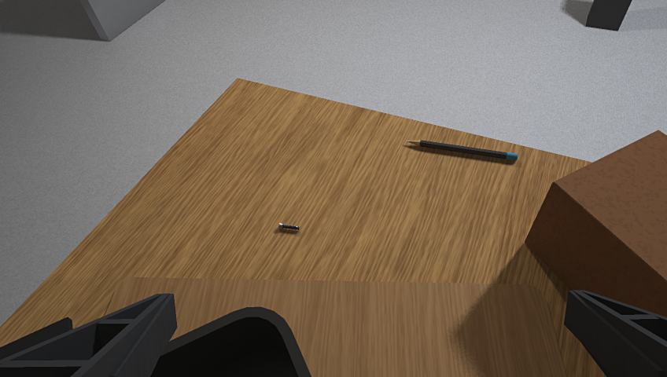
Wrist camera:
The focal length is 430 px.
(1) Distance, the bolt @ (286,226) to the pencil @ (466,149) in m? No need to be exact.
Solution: I get 0.2 meters.
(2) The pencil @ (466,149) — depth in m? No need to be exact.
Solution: Estimated at 0.5 meters.
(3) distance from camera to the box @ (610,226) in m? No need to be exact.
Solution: The camera is 0.3 meters from the box @ (610,226).
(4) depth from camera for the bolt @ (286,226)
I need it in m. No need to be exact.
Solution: That's 0.5 meters.
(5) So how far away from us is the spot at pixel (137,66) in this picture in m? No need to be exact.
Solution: Around 2.2 meters.
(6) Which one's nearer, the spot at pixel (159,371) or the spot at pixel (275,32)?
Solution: The spot at pixel (159,371) is the nearer one.
